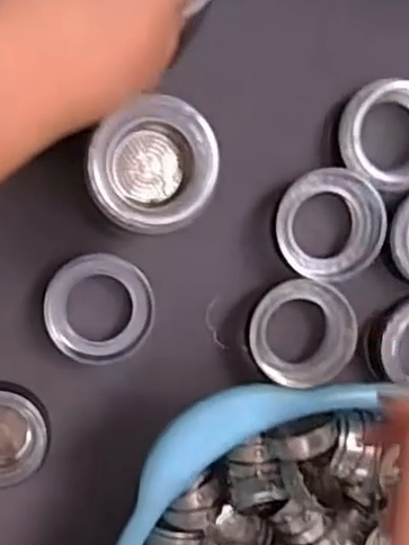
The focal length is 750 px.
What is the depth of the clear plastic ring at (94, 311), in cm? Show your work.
Opposite edges: (42, 309), (154, 309)
Physical span ~ 7.3 cm
Span in pixels = 154 - 42 = 112 px
Distance from the camera = focal length * physical span / span in pixels = 750 * 7.3 / 112 = 48.9 cm
